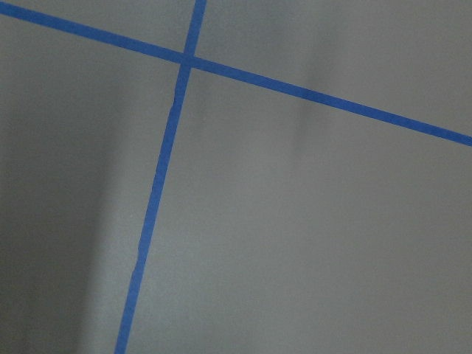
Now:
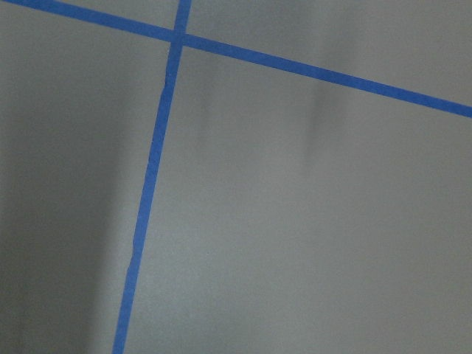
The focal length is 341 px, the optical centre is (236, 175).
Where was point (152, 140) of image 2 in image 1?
[160, 152]
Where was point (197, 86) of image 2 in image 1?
[203, 104]
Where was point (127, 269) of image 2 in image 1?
[131, 273]
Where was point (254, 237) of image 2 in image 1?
[251, 245]
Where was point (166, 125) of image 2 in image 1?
[173, 139]
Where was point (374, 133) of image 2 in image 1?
[361, 152]
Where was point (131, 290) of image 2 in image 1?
[135, 293]
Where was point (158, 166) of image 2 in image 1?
[164, 176]
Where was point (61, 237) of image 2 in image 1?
[70, 242]
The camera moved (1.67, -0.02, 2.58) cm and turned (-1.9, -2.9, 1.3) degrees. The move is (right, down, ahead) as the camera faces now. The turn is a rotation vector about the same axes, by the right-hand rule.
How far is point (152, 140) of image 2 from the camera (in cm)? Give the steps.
Match in image 1: (160, 152)
Lens distortion: small
Without the rotation = (160, 152) rotated by (1.9, 2.9, -1.3) degrees = (177, 142)
Shift in x = 177 - 152 = 25 px
Pixels from centre = 177 - 236 = -59 px
Depth = (focal length · move right - pixels from centre · move ahead) / shift = (341 · 1.67 - (-59) · 2.58) / 25 = (569.47 - (-152.22)) / 25 = 721.69 / 25 = 28.9 cm
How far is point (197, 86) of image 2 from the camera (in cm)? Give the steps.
Match in image 1: (203, 104)
Lens distortion: small
Without the rotation = (203, 104) rotated by (1.9, 2.9, -1.3) degrees = (218, 93)
Shift in x = 218 - 197 = 21 px
Pixels from centre = 218 - 236 = -18 px
Depth = (focal length · move right - pixels from centre · move ahead) / shift = (341 · 1.67 - (-18) · 2.58) / 21 = (569.47 - (-46.44)) / 21 = 615.91 / 21 = 29.3 cm
